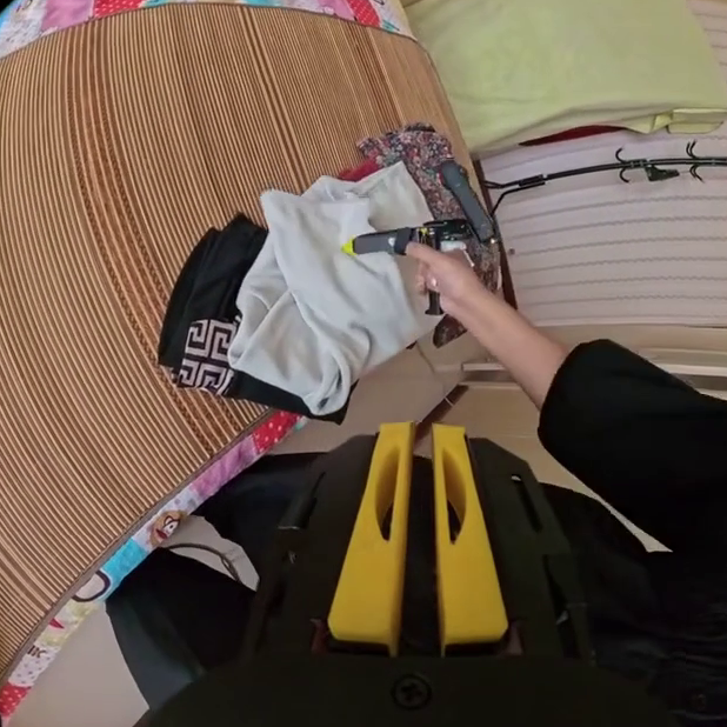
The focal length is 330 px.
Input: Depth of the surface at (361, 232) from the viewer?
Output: Around 21.7 in.
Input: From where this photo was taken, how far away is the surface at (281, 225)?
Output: Around 19.6 in.
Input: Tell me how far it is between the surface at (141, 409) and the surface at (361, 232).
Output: Around 16.8 in.
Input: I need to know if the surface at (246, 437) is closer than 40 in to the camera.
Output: Yes.
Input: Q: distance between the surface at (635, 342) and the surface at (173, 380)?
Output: Around 88.4 in.
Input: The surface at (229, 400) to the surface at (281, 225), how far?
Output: Around 10.7 in.
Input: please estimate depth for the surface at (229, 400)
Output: Around 18.9 in.
